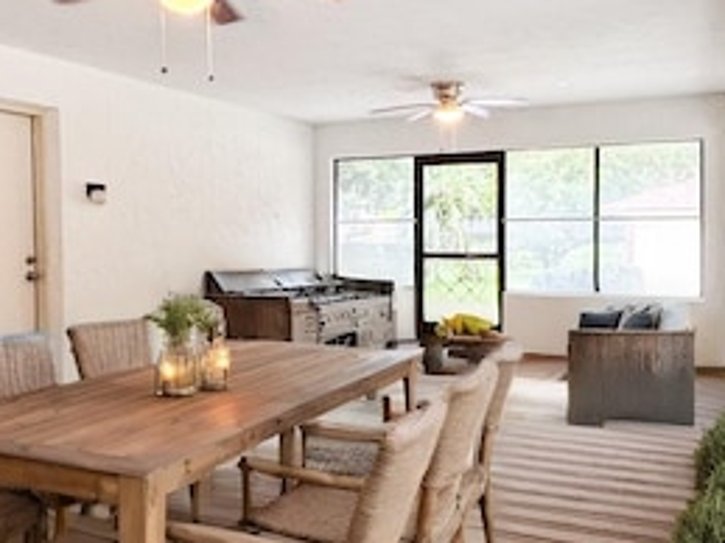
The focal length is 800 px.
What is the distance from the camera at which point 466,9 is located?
4.04 m

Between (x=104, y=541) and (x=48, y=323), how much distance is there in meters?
2.23

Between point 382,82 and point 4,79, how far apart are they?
8.84 ft

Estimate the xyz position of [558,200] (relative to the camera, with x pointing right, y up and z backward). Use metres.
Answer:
(1.85, 0.69, -7.65)

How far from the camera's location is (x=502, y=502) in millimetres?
3772

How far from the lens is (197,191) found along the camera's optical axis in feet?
21.2

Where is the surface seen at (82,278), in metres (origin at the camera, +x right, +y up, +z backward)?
(-1.88, -0.04, -5.24)

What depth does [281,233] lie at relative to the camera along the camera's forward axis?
25.9 feet

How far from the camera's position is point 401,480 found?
1.68 metres

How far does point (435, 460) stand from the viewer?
6.79ft

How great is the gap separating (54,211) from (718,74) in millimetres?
4860

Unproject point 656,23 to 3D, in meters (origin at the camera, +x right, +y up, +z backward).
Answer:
(1.62, 1.38, -4.45)

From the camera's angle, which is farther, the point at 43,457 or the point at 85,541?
the point at 85,541

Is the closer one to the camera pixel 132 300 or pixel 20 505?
pixel 20 505

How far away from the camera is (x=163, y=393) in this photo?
2.48 meters

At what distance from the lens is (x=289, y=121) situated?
7.98m

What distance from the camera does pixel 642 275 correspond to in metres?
7.42

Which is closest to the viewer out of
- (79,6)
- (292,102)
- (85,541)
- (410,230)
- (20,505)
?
(20,505)

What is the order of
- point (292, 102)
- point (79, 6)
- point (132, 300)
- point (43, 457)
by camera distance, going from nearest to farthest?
1. point (43, 457)
2. point (79, 6)
3. point (132, 300)
4. point (292, 102)

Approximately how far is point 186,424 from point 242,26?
2795mm

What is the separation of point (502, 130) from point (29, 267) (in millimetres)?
4601

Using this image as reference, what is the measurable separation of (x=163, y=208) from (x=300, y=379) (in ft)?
12.0

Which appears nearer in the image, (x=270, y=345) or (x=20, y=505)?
(x=20, y=505)
